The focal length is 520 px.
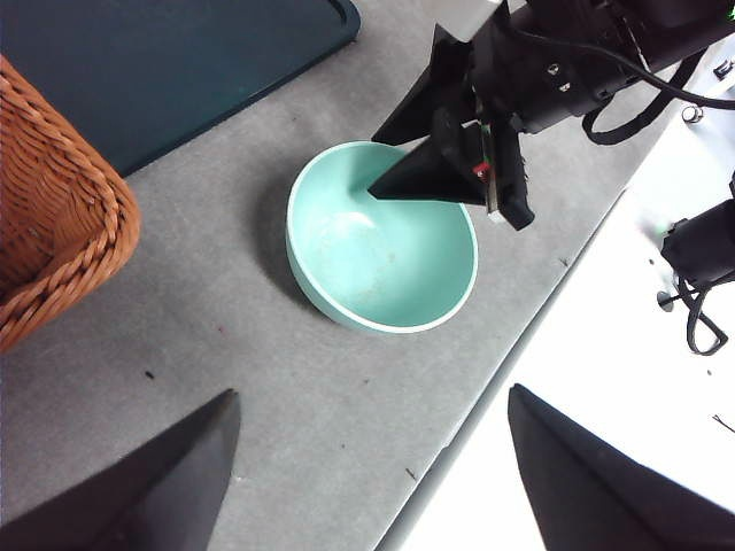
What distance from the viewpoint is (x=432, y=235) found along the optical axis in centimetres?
34.7

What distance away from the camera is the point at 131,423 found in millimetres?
262

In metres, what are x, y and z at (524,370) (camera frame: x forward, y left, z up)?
(0.374, -0.106, -0.067)

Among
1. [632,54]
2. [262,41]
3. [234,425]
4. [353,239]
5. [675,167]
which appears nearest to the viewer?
[234,425]

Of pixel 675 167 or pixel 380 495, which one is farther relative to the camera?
pixel 675 167

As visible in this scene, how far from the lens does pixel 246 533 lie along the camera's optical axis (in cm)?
26.6

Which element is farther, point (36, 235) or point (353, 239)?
point (353, 239)

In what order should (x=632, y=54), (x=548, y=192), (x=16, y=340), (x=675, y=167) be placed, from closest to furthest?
1. (x=16, y=340)
2. (x=632, y=54)
3. (x=548, y=192)
4. (x=675, y=167)

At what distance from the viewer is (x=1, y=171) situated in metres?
0.257

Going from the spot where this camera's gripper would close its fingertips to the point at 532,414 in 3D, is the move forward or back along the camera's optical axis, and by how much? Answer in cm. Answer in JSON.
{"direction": "back", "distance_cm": 1.9}

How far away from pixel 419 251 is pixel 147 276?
16.9 cm

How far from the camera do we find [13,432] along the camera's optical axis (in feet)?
0.792

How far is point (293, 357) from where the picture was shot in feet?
1.011

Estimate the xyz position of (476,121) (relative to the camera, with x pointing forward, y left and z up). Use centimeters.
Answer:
(30.7, -5.9, 9.1)

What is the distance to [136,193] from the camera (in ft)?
0.999

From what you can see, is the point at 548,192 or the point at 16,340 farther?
the point at 548,192

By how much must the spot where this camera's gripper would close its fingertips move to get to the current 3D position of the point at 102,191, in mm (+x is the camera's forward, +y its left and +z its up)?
(111, 123, 68)

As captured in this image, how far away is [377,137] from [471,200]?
0.340 ft

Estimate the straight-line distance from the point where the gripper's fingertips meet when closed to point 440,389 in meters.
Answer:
0.225

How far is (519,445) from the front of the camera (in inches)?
4.43

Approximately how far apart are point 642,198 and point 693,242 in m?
0.068

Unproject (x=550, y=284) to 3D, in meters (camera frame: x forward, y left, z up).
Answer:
(0.414, -0.138, -0.006)

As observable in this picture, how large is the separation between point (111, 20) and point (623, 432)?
0.453 metres

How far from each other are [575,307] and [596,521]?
14.03 inches

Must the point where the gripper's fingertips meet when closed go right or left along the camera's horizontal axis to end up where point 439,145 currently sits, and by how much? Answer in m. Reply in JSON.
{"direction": "right", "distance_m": 0.033}

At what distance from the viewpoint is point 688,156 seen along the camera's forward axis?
0.565 meters

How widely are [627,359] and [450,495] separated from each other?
7.74 inches
